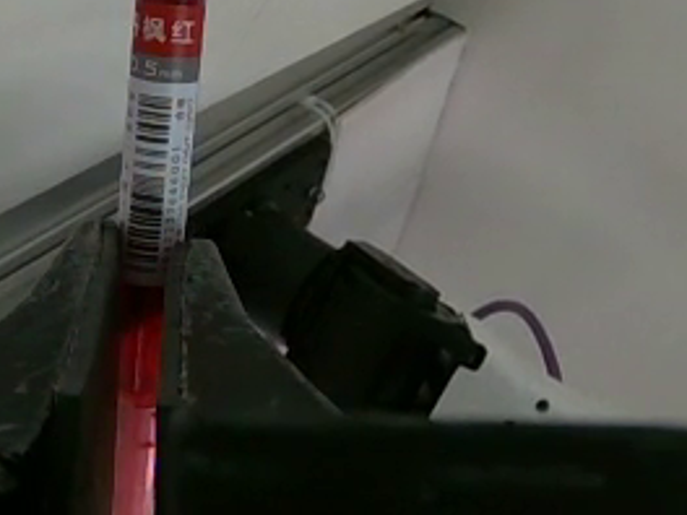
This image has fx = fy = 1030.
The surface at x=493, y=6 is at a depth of 76.7 cm.
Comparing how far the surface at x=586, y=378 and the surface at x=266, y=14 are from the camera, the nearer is the surface at x=266, y=14.
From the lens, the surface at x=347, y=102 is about 65.5 cm away.
